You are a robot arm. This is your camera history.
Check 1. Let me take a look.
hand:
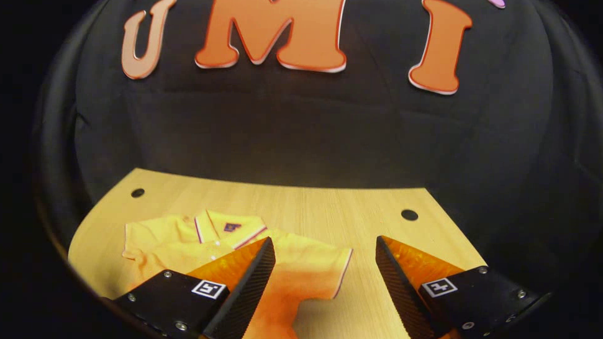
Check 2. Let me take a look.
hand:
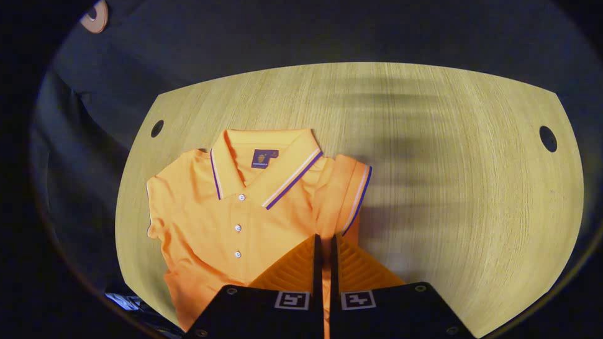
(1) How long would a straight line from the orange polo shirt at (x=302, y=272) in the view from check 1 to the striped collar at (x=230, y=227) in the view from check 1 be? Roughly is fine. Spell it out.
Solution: twenty centimetres
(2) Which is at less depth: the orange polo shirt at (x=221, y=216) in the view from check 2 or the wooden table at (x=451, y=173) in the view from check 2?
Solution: the wooden table
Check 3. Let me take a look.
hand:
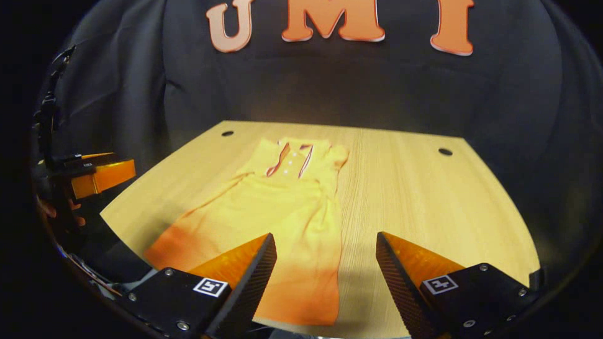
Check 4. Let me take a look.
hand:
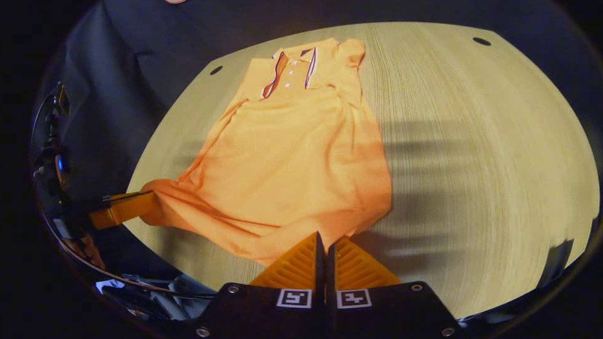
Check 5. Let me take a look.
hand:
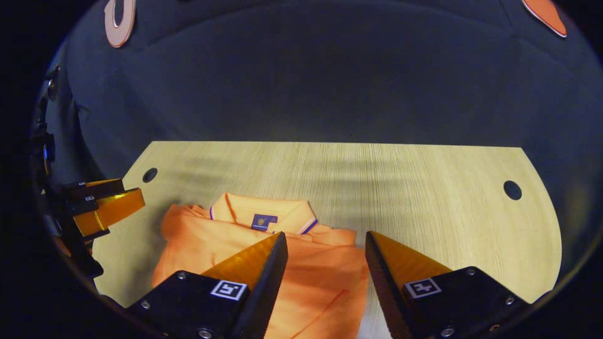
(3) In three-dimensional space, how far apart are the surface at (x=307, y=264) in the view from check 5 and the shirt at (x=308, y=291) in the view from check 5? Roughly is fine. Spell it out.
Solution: four centimetres
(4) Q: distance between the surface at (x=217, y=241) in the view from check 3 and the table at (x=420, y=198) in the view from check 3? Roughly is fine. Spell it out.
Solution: forty-one centimetres
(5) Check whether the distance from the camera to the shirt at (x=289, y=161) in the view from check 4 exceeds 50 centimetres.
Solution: no
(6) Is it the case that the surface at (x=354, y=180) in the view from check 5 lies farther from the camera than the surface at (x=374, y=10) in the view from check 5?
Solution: yes
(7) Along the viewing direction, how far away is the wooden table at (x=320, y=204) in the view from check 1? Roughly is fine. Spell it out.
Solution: fifty-two centimetres
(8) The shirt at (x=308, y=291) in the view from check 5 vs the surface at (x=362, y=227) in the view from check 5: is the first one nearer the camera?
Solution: yes
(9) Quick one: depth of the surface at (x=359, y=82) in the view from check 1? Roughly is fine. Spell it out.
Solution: thirty-eight centimetres
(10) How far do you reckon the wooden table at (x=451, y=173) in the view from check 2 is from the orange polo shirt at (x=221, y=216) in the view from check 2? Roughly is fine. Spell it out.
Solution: thirty centimetres
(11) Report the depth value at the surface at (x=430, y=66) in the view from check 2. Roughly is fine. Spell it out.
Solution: twenty-three centimetres
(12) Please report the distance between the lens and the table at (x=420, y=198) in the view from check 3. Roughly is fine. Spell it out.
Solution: thirty-seven centimetres
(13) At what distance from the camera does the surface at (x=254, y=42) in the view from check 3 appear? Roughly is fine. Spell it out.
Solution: fifty-nine centimetres
